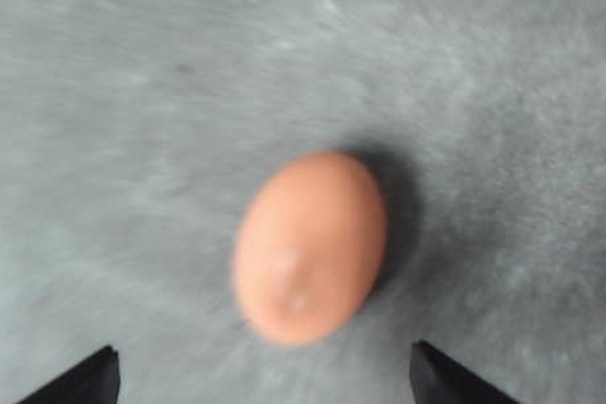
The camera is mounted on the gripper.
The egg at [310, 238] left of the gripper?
Nope
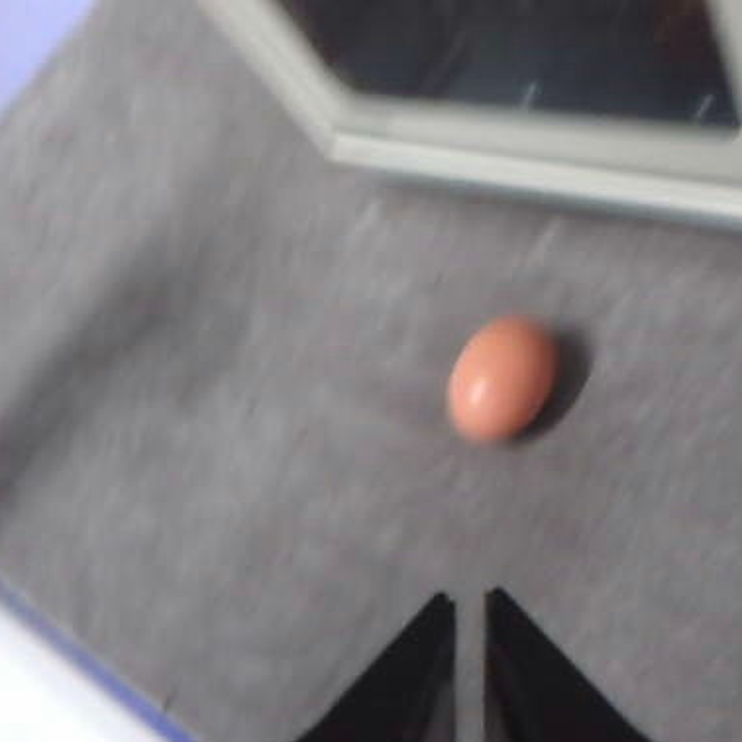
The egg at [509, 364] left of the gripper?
Nope
